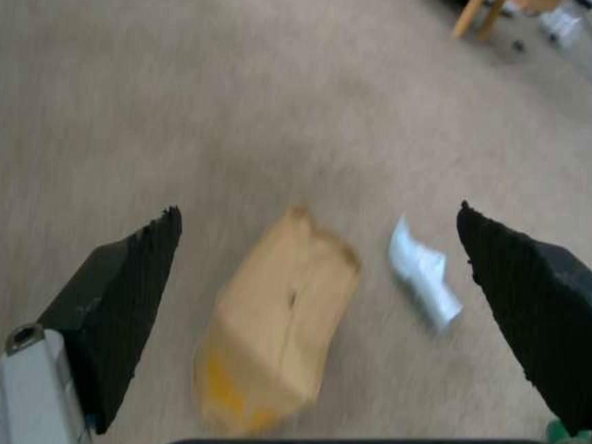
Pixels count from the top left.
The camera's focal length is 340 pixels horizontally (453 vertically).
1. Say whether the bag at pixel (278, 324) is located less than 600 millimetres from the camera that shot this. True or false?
true
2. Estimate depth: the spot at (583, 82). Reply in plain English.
I'd say 1512 millimetres.
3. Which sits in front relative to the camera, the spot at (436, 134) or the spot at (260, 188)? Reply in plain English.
The spot at (260, 188) is closer.
